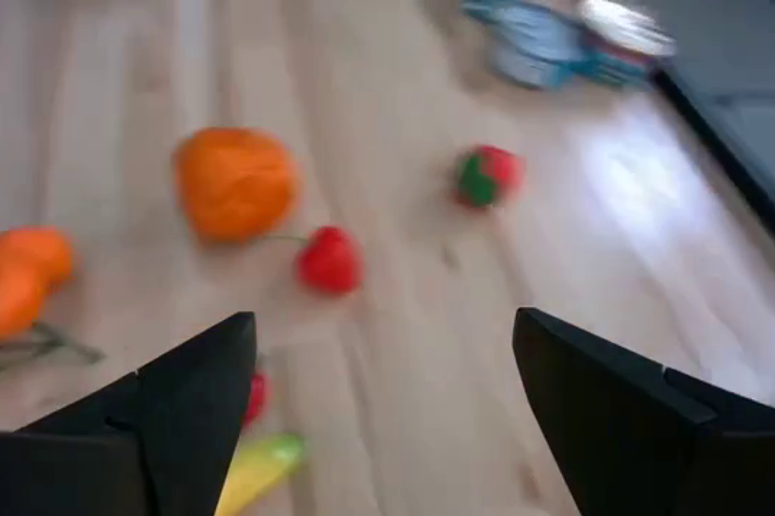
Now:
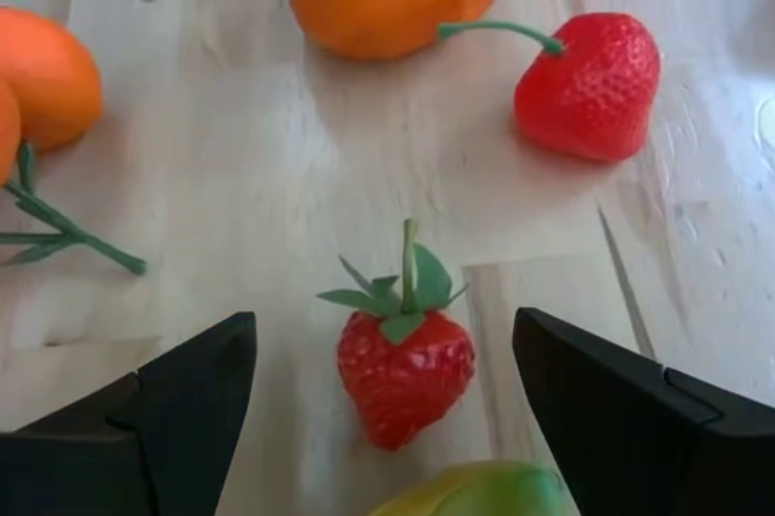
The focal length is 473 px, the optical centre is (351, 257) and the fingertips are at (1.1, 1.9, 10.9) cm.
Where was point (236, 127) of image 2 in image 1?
[154, 277]
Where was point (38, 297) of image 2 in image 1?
[38, 378]
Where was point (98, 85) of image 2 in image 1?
[74, 256]
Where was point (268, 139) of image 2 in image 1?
[172, 282]
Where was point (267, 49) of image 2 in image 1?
[170, 232]
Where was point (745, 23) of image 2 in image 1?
[407, 232]
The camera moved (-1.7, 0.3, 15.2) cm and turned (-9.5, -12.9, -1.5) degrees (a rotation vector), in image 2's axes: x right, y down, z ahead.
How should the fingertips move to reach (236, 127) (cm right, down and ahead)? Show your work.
Match in image 1: (154, 277)
Lens distortion: small
Without the rotation = (154, 277) rotated by (9.5, 12.9, 1.5) degrees = (270, 196)
Disparity in y = 196 - 127 = 69 px
Pixels from centre = 196 - 257 = -61 px
Depth = (focal length × move down - pixels from centre × move ahead) / disparity = (473 × 0.3 - (-61) × 15.2) / 69 = (141.9 - (-927.2)) / 69 = 1069.1 / 69 = 15.5 cm
Right of the camera = (x - centre x) × depth / focal length = (236 - 351) × 15.5 / 473 = -3.8 cm
Down from the camera = (y - centre y) × depth / focal length = (127 - 257) × 15.5 / 473 = -4.3 cm
From the fingertips = (right, down, depth) - fingertips = (-3.8, -4.3, 15.5) - (1.1, 1.9, 10.9) = (-4.9, -6.2, 4.6) cm
Between the fingers? no
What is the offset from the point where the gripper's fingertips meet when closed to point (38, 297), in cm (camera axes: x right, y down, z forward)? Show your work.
Match in image 1: (38, 378)
Lens distortion: small
Without the rotation = (38, 378) rotated by (9.5, 12.9, 1.5) degrees = (177, 283)
Disparity in x = 177 - 38 = 139 px
Pixels from centre = 177 - 351 = -174 px
Depth = (focal length × move right - pixels from centre × move ahead) / disparity = (473 × (-1.7) - (-174) × 15.2) / 139 = (-804.1 - (-2644.8)) / 139 = 1840.7 / 139 = 13.2 cm
Right of the camera ≈ -8.9 cm
Down from the camera ≈ 1.1 cm
From the fingertips = (right, down, depth) - fingertips = (-8.9, 1.1, 13.2) - (1.1, 1.9, 10.9) = (-10.0, -0.8, 2.3) cm
Between the fingers? no
